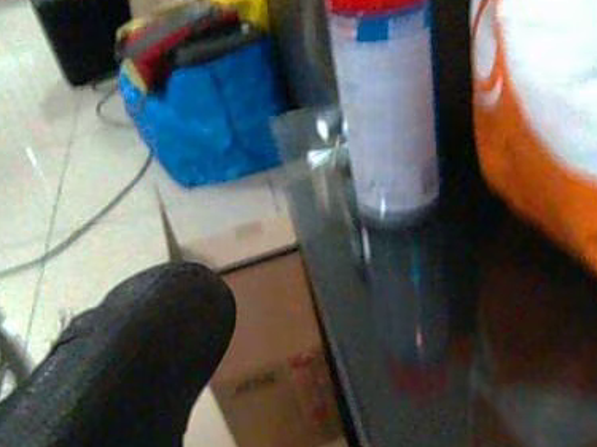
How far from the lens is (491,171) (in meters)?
0.375

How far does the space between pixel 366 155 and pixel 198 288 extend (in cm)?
32.6

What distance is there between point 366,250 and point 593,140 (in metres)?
0.181

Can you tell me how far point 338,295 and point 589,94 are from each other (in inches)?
7.74

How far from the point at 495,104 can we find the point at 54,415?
0.314m

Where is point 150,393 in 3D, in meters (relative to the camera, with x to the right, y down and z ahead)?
(-0.017, 0.020, 0.077)

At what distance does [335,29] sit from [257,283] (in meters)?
0.579

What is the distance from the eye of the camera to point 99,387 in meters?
0.069

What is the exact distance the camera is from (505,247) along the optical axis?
0.402 m

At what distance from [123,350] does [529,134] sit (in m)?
0.284

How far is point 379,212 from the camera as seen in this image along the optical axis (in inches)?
17.18

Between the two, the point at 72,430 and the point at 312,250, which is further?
the point at 312,250

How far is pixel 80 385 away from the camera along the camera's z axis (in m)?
0.068

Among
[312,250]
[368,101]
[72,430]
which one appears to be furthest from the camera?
[312,250]

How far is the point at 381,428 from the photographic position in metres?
0.320

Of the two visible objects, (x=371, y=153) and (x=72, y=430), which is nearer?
(x=72, y=430)

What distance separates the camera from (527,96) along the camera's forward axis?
0.306m

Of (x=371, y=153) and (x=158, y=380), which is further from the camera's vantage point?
(x=371, y=153)

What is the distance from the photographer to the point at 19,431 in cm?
6.4

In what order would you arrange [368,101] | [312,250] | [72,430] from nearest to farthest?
[72,430] < [368,101] < [312,250]

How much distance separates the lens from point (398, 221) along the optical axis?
437 millimetres

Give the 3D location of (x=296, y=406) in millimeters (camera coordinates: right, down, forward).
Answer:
(-1, 259, 898)

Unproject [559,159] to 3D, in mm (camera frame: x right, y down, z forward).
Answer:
(129, -31, 308)
